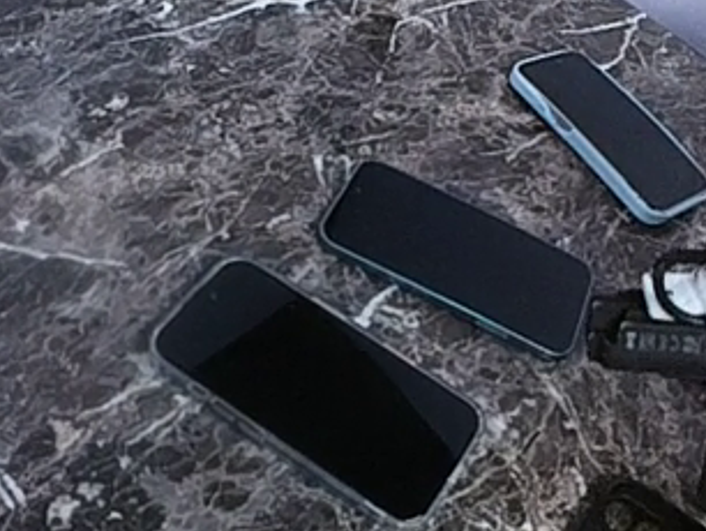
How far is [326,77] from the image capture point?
0.508 metres

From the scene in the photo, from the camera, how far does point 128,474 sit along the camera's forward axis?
1.049 ft

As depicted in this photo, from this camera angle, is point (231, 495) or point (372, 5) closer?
point (231, 495)

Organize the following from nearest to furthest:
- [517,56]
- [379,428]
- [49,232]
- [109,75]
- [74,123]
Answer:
[379,428], [49,232], [74,123], [109,75], [517,56]

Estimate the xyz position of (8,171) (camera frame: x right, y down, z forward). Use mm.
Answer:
(-191, -54, 410)

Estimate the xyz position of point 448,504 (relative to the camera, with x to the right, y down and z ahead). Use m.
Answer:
(0.044, 0.105, 0.341)

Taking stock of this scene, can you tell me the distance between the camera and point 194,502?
12.55 inches

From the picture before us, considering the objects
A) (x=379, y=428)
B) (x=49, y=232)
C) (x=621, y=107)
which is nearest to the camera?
(x=379, y=428)

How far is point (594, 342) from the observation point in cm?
30.2

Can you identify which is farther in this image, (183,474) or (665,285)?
(183,474)

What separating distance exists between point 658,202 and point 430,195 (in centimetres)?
15.5

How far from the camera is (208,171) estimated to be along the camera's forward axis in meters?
0.436

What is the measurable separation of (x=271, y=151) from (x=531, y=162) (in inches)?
6.49

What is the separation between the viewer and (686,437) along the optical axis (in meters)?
0.387

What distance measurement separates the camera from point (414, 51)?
54.5cm

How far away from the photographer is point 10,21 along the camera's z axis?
49.5cm

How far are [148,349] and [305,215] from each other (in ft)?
0.389

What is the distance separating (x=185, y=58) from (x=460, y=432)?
0.299 m

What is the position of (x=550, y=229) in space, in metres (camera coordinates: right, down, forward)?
(0.117, -0.021, 0.459)

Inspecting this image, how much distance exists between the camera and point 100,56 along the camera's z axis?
485mm

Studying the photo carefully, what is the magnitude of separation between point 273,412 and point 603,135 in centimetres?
30.1

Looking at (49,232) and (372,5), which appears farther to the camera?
(372,5)

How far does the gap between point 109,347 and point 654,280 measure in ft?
0.796
